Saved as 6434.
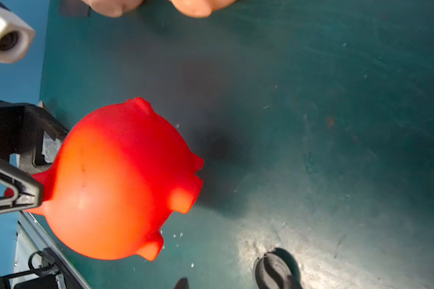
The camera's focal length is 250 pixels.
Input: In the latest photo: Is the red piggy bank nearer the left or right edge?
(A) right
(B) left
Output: (B)
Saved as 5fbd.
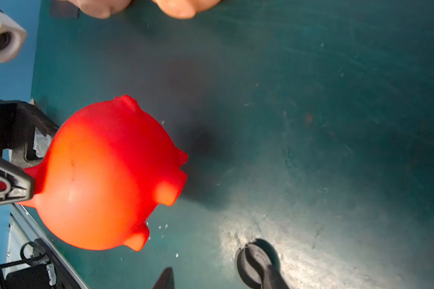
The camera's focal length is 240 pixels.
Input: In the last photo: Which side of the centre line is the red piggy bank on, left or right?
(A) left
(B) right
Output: (A)
